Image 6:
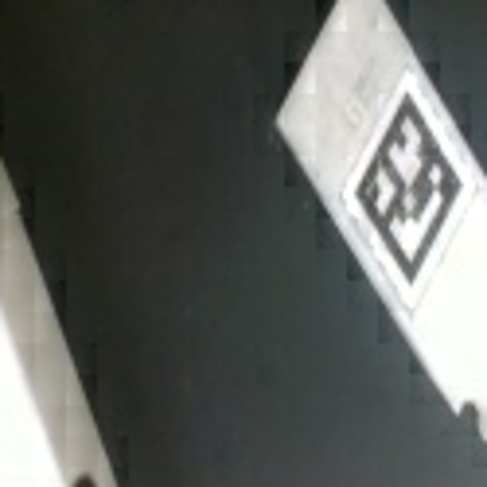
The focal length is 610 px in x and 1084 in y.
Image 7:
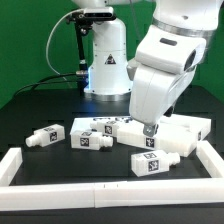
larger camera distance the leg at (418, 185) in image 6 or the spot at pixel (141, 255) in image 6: The spot at pixel (141, 255) in image 6
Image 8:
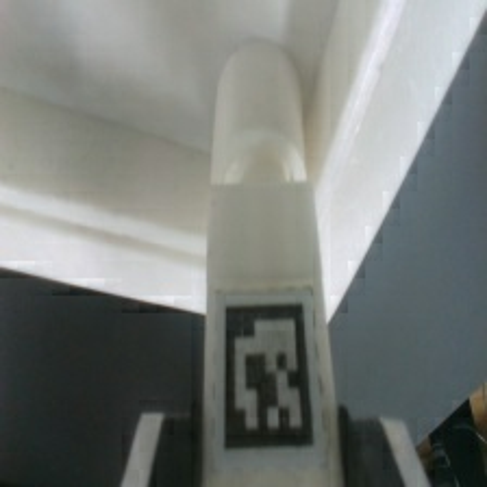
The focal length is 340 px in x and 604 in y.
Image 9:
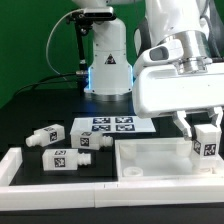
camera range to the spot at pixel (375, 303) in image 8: 20.0 cm
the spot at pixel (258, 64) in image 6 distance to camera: 17.7 cm
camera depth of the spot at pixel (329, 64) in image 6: 14.8 cm
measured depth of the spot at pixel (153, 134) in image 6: 17.8 cm
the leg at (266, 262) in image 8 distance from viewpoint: 7.8 cm
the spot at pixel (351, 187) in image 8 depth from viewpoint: 11.7 cm
